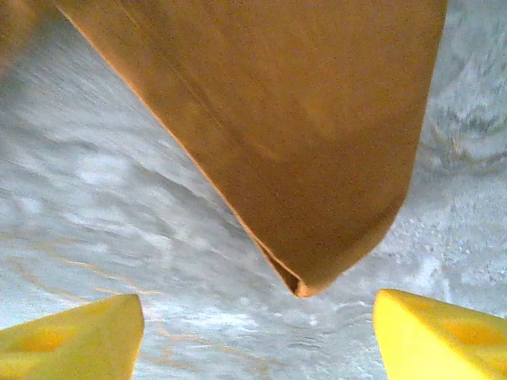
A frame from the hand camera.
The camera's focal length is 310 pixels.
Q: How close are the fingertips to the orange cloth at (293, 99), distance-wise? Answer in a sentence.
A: From the end effector fingertips to the orange cloth at (293, 99) it is 0.095 m.
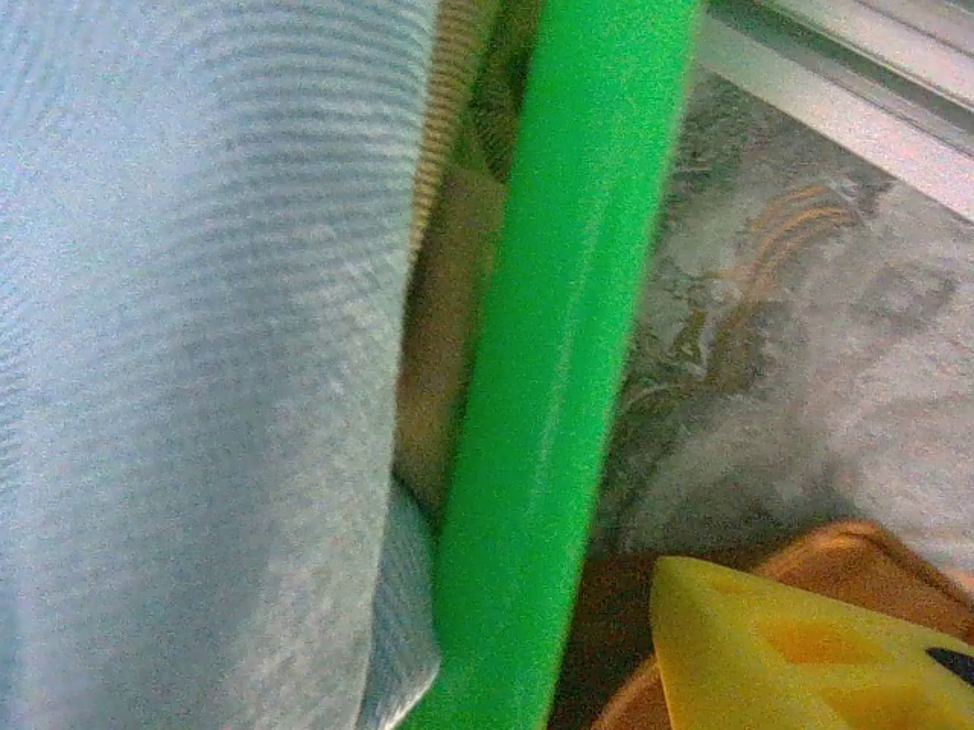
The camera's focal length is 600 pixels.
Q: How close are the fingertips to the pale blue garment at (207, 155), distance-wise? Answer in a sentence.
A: From the end effector fingertips to the pale blue garment at (207, 155) it is 0.073 m.
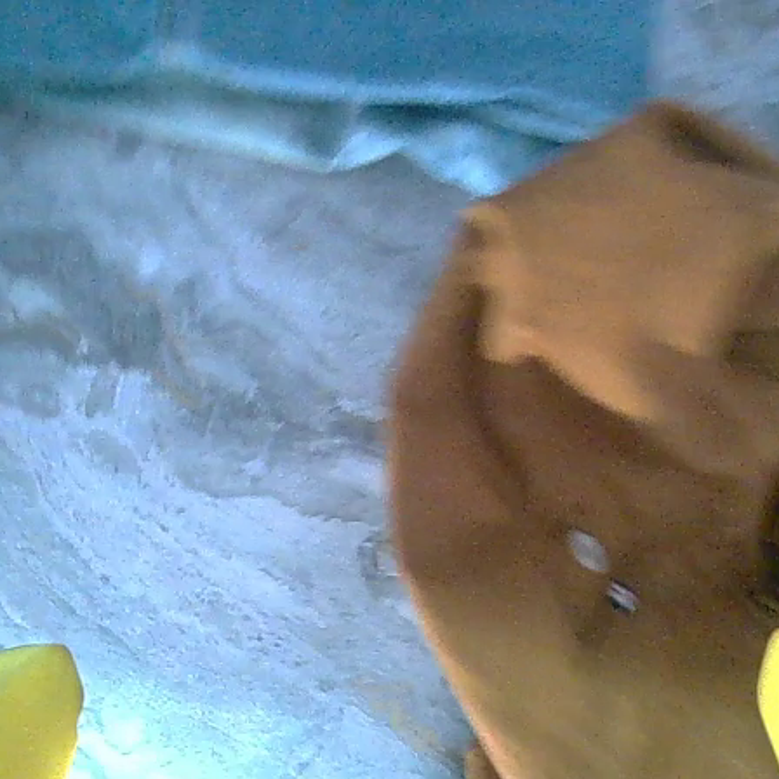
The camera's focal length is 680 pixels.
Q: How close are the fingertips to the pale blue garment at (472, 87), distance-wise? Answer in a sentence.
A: From the end effector fingertips to the pale blue garment at (472, 87) it is 0.246 m.
